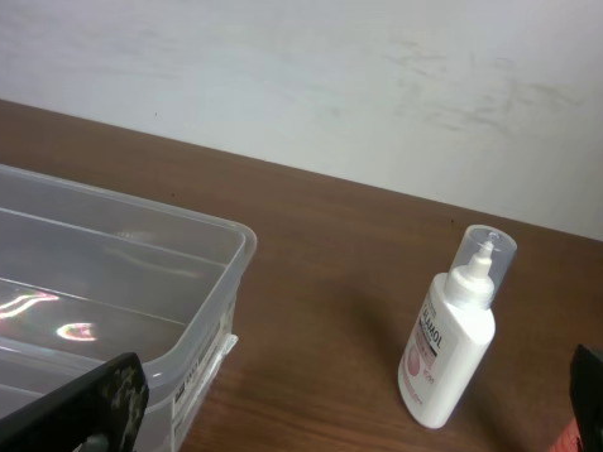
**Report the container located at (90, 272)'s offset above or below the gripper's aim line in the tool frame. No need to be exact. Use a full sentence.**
The gripper's vertical error to the container located at (90, 272), expressed in its own frame, is 8 centimeters down.

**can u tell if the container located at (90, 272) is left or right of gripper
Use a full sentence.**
Measured against the claw, the container located at (90, 272) lies left.

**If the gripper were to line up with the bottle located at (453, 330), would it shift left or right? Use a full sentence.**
Relative to my fingers, the bottle located at (453, 330) is on my right.

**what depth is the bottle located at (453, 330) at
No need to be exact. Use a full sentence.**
The depth of the bottle located at (453, 330) is 24 centimeters.

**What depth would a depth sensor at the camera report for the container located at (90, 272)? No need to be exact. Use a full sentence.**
Seen from the camera, the container located at (90, 272) lies at a depth of 30 centimeters.

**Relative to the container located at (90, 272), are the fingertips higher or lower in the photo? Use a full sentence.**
In the photo, the fingertips appear lower than the container located at (90, 272).

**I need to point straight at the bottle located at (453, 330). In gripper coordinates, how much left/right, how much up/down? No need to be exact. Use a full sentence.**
In the gripper frame, pointing the fingers straight at the bottle located at (453, 330) calls for a shift of 7 centimeters right and 9 centimeters down.

